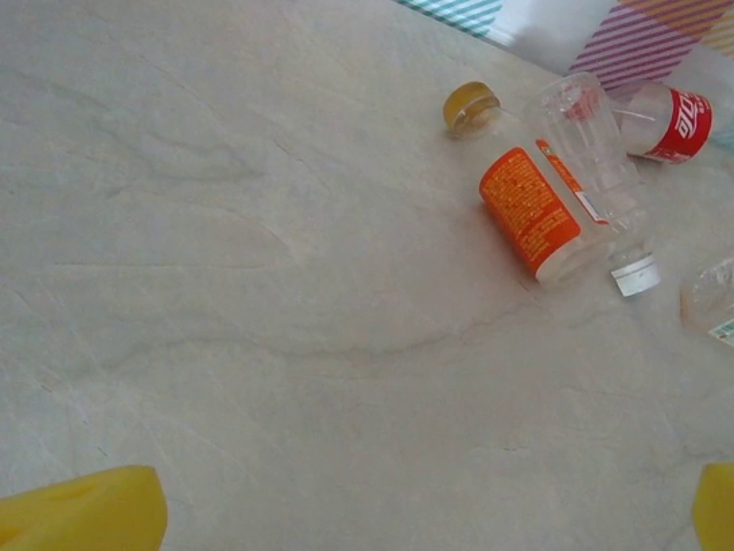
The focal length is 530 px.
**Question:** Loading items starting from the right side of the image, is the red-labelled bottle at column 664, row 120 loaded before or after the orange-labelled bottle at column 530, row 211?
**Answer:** before

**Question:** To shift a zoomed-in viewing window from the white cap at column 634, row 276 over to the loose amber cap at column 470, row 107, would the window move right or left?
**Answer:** left

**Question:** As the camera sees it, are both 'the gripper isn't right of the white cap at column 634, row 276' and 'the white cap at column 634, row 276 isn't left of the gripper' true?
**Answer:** yes

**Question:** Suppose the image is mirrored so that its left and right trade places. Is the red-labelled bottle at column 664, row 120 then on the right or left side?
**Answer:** left

